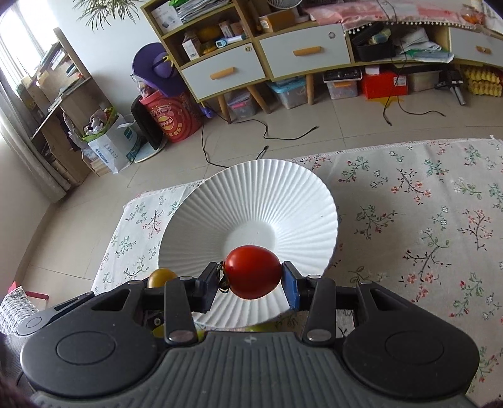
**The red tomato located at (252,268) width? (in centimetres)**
3.1 cm

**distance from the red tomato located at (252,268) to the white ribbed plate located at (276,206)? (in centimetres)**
15.4 cm

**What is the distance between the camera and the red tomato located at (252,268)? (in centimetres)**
12.7 cm

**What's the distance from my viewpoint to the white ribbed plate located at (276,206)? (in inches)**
10.7 in

